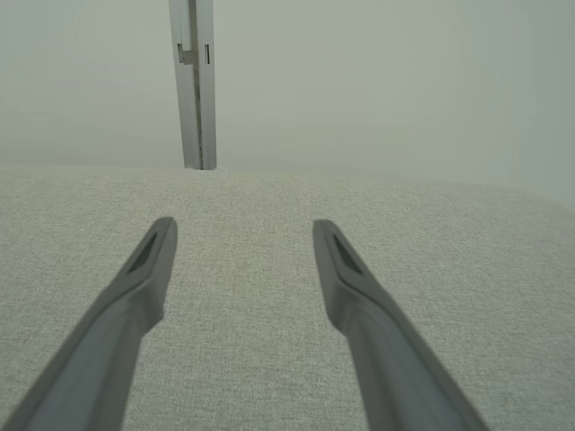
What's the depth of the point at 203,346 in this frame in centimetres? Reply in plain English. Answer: Close to 22.4 centimetres.
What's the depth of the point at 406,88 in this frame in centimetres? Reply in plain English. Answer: Close to 71.4 centimetres.
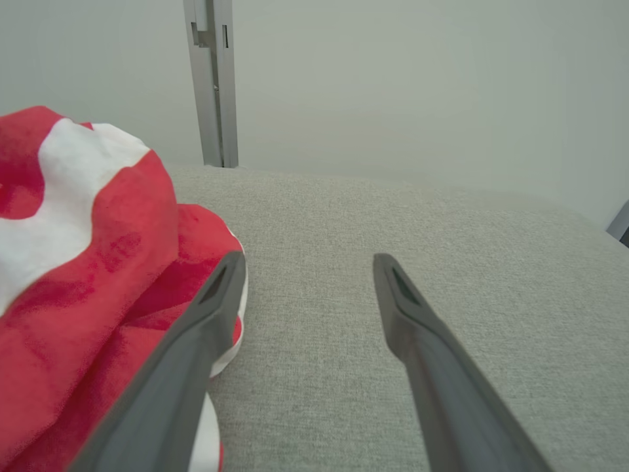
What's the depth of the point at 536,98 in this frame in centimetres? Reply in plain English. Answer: Close to 64.0 centimetres.
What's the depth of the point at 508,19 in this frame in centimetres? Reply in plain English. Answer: Close to 56.0 centimetres.
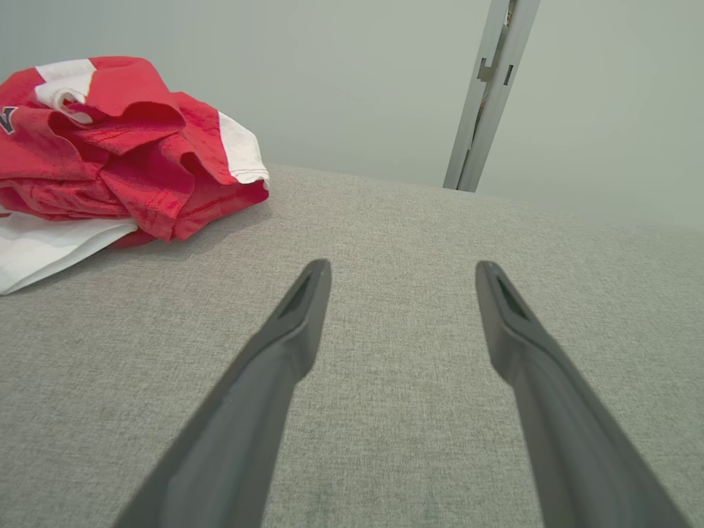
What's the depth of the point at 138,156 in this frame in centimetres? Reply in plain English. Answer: Close to 24.5 centimetres.
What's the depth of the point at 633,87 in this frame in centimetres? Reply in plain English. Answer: Close to 60.8 centimetres.
